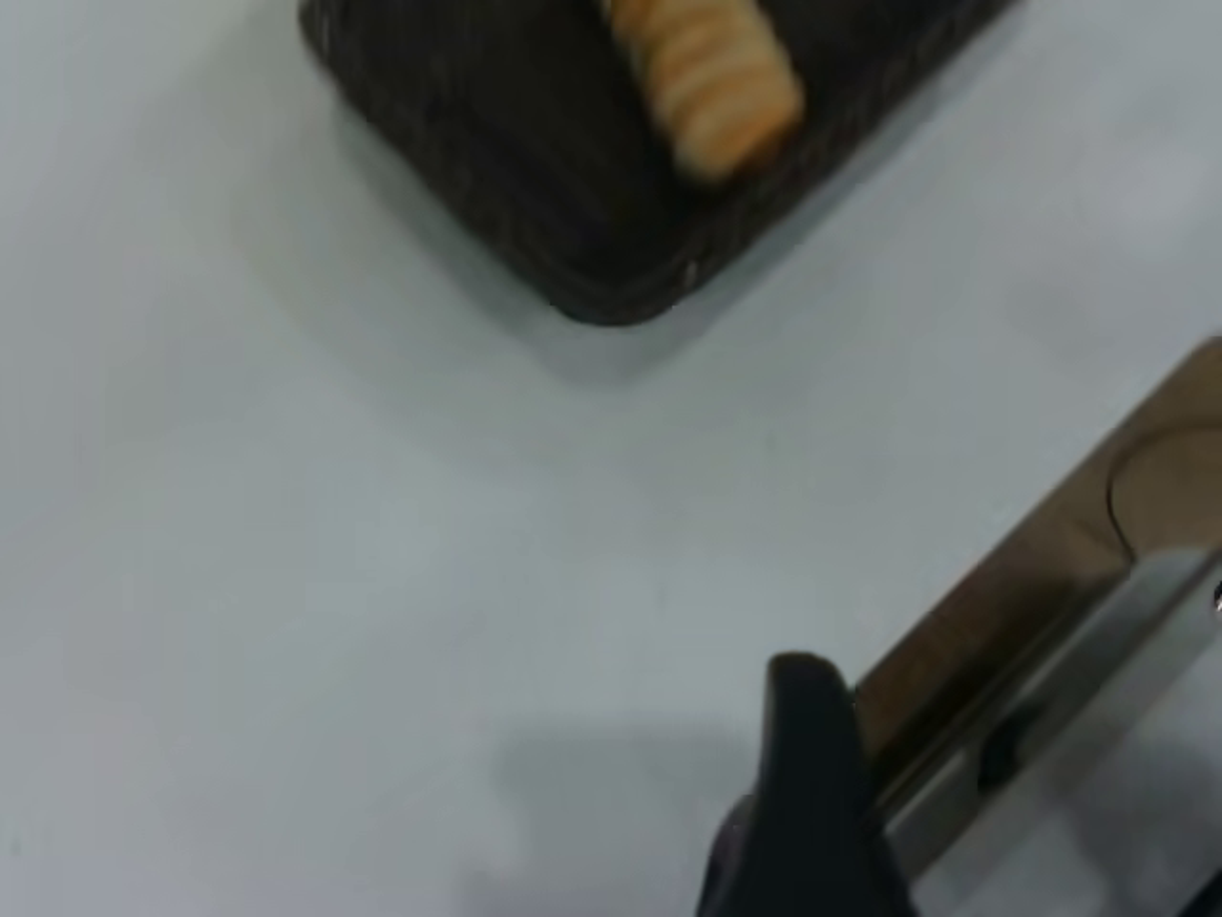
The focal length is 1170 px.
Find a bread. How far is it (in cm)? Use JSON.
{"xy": [711, 62], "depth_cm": 49.5}
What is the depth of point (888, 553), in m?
0.535
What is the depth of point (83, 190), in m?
0.553
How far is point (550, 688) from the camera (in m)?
0.520
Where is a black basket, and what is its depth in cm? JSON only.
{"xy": [510, 104], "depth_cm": 55.1}
